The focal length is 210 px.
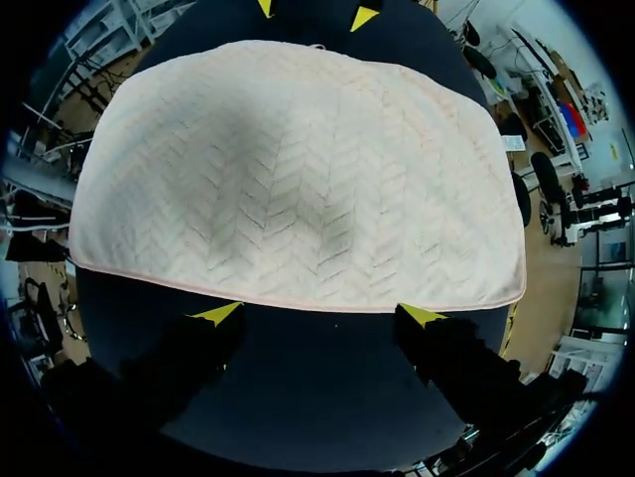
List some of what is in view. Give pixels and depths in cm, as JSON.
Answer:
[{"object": "towel", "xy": [287, 178], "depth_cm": 18.9}]

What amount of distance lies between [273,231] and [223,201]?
0.190 ft

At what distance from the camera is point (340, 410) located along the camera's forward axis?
0.582 feet

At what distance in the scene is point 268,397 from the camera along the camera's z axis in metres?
0.171

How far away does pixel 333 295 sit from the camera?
18.4cm

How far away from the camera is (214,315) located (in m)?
0.080

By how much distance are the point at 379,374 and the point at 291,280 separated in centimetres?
14.3

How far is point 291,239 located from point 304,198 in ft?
0.131

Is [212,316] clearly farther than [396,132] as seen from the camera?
No

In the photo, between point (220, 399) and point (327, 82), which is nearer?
point (220, 399)

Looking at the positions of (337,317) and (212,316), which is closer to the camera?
(212,316)

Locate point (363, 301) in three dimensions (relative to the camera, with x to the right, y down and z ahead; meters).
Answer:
(0.038, 0.060, 0.187)

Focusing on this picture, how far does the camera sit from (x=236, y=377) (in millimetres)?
170

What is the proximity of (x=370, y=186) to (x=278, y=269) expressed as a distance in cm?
11.8

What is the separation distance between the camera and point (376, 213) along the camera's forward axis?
195mm

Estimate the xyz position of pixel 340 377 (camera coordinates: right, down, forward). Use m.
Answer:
(0.019, 0.146, 0.182)

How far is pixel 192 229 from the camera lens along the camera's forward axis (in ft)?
0.577

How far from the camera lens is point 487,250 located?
0.679ft
